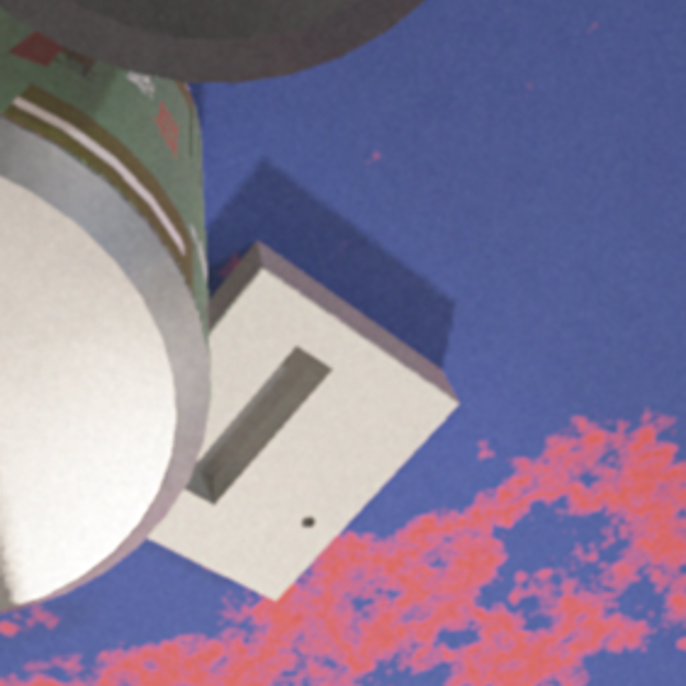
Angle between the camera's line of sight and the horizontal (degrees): 62°
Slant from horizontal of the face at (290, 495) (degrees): 0°
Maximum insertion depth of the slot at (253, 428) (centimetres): 1.3cm
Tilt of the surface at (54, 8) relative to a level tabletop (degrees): 44°
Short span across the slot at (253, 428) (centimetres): 1.2cm
